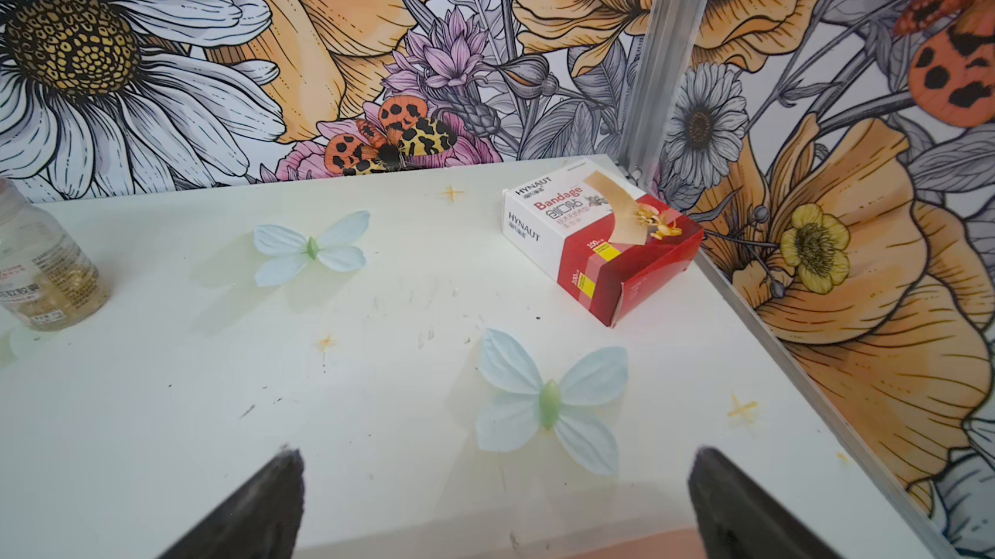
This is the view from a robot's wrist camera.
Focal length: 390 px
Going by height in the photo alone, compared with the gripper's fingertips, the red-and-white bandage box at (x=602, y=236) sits higher.
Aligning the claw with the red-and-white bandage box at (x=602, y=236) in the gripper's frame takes 7.9 cm right and 4.4 cm down.
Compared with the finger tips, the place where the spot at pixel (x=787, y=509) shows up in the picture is lower.
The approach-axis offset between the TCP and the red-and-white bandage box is 20.9 cm.
